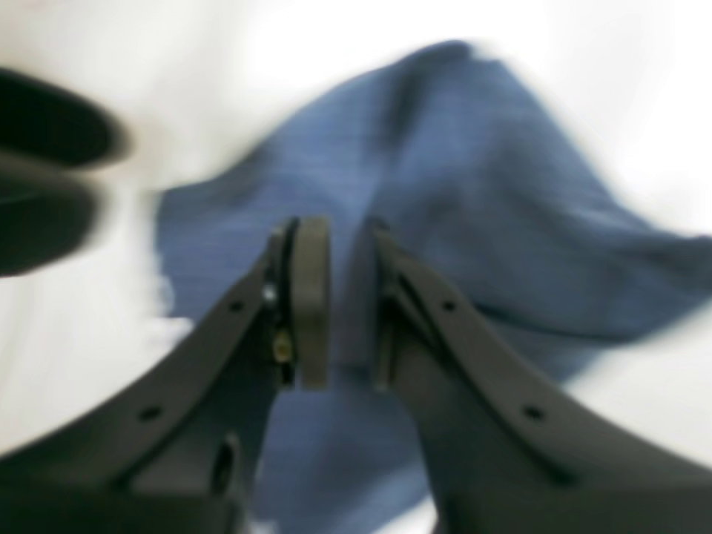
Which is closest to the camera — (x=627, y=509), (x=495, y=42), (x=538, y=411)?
(x=627, y=509)

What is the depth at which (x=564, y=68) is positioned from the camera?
238 mm

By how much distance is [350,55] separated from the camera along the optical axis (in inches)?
10.65

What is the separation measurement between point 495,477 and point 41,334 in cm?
29.2

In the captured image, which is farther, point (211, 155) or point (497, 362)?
point (211, 155)

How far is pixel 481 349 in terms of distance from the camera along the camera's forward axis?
71mm

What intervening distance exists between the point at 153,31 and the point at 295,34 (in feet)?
0.400

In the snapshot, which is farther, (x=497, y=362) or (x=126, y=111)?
(x=126, y=111)

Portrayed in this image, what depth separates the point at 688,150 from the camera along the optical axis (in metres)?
0.210

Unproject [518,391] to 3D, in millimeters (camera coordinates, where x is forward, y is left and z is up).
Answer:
(62, -24, -19)

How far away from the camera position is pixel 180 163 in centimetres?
27.0

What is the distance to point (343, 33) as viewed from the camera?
0.278 meters

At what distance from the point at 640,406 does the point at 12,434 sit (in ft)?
1.103

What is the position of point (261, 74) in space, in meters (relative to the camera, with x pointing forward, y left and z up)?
(0.280, 0.066, 0.134)

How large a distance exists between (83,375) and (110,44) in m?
0.259

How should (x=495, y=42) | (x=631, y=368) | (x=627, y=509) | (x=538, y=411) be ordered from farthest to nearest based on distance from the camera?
(x=495, y=42) > (x=631, y=368) > (x=538, y=411) > (x=627, y=509)

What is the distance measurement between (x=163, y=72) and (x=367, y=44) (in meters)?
0.154

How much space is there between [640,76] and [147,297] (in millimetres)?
310

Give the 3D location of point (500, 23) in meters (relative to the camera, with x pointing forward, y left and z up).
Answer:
(0.256, -0.090, 0.153)

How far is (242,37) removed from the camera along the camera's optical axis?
0.294m

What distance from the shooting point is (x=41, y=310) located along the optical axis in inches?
10.06

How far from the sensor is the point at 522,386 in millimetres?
63
